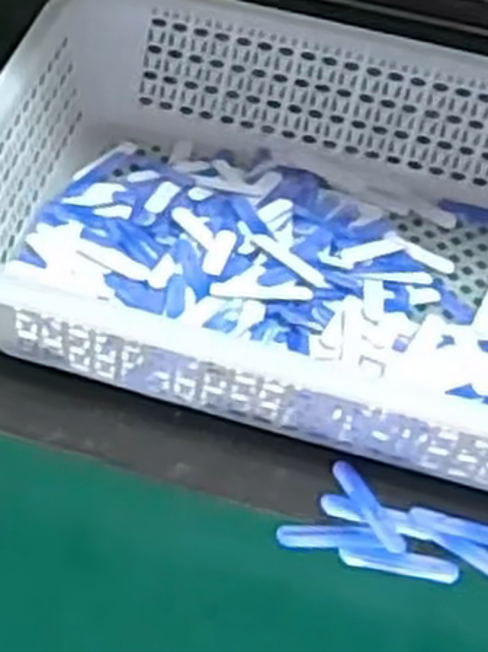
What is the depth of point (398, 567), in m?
0.464
